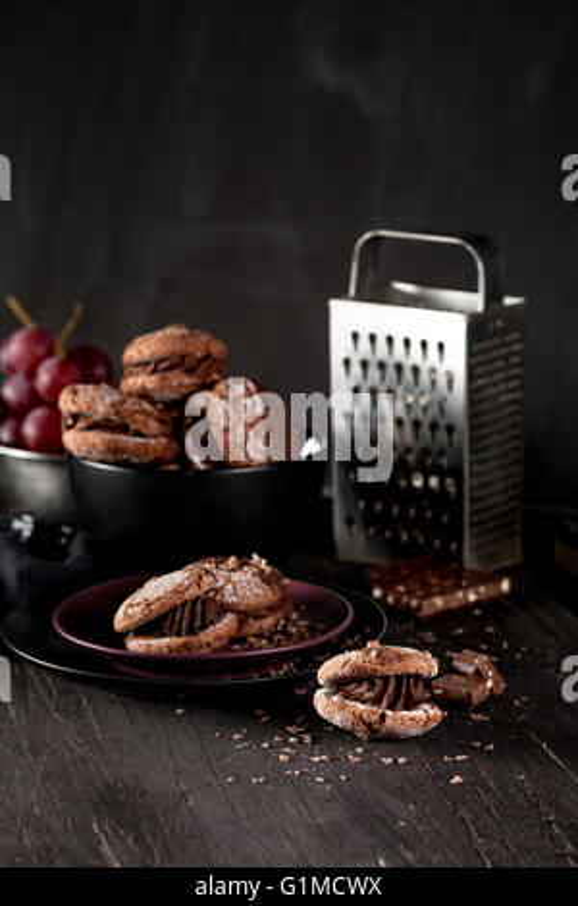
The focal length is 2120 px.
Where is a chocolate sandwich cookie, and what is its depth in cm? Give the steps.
Pixel: (378, 692)
Edges: (318, 689), (430, 694)
Size in pixels = sqrt((430 - 318)^2 + (694 - 689)^2) = 112 px
Physical size: about 5.5 cm
Distance from the camera = focal length * physical size / size in pixels = 2120 * 5.5 / 112 = 104.1 cm
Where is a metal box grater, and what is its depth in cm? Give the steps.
Pixel: (434, 411)
Edges: (422, 234), (438, 550)
Size in pixels = sqrt((438 - 422)^2 + (550 - 234)^2) = 316 px
Physical size: about 19.1 cm
Distance from the camera = focal length * physical size / size in pixels = 2120 * 19.1 / 316 = 128.1 cm
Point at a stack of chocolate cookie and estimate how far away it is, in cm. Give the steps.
Pixel: (205, 606)
Edges: (114, 627), (286, 586)
Size in pixels = sqrt((286 - 114)^2 + (627 - 586)^2) = 177 px
Physical size: about 9.0 cm
Distance from the camera = focal length * physical size / size in pixels = 2120 * 9.0 / 177 = 107.8 cm
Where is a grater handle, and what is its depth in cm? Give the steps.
Pixel: (465, 241)
Edges: (353, 253), (499, 265)
Size in pixels = sqrt((499 - 353)^2 + (265 - 253)^2) = 146 px
Physical size: about 8.7 cm
Distance from the camera = focal length * physical size / size in pixels = 2120 * 8.7 / 146 = 126.3 cm
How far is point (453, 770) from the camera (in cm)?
101.3
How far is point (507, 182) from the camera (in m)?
1.418
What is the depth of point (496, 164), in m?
1.419
